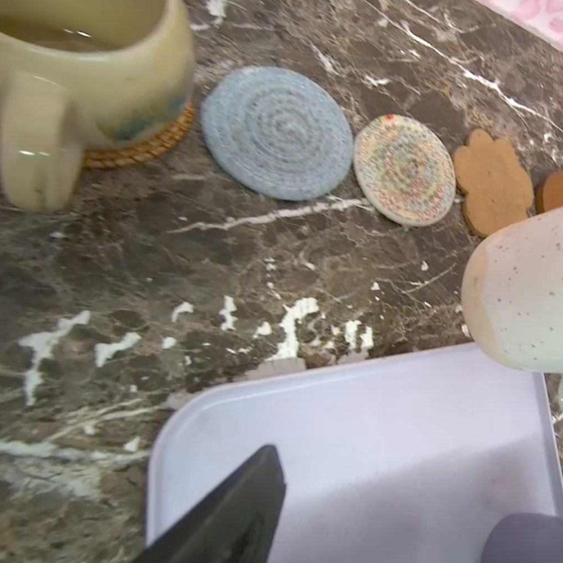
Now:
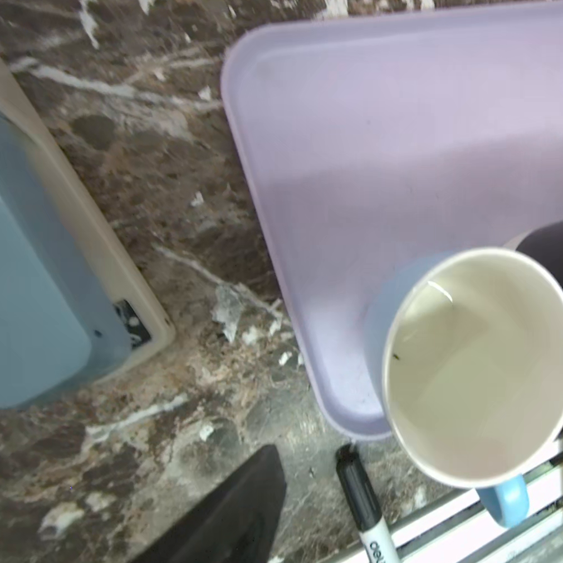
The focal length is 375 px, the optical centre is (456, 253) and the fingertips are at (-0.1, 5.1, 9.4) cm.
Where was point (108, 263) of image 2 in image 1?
out of view
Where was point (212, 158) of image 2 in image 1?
[114, 517]
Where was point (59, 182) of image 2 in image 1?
out of view
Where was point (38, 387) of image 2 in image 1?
out of view
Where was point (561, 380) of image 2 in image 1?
out of view
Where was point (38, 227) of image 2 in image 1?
out of view
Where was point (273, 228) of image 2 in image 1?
out of view
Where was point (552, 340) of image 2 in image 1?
out of view
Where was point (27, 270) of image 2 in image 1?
out of view
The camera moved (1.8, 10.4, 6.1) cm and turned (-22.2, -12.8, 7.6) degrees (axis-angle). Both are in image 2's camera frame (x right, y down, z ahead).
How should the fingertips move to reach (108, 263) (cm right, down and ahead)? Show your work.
Same point in image 1: out of view, so can't triangulate
Depth by eye ≈ 17.3 cm
Right of the camera = (x - centre x) × depth / focal length = (108 - 456) × 17.3 / 375 = -16.1 cm
Down from the camera = (y - centre y) × depth / focal length = (263 - 253) × 17.3 / 375 = 0.5 cm
Offset = (right, down, depth) - fingertips = (-16.1, 0.5, 17.3) - (-0.1, 5.1, 9.4) = (-16.0, -4.6, 7.9) cm
Between the fingers? no
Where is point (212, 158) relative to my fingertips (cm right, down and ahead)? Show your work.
Same point in image 1: (114, 517)
Lens distortion: small, but non-square pixels can throw off triangulation
Depth by eye ≈ 19.9 cm
Right of the camera ≈ -13.0 cm
Down from the camera ≈ -4.7 cm
Offset = (right, down, depth) - fingertips = (-13.0, -4.7, 19.9) - (-0.1, 5.1, 9.4) = (-12.9, -9.8, 10.5) cm
Between the fingers? no
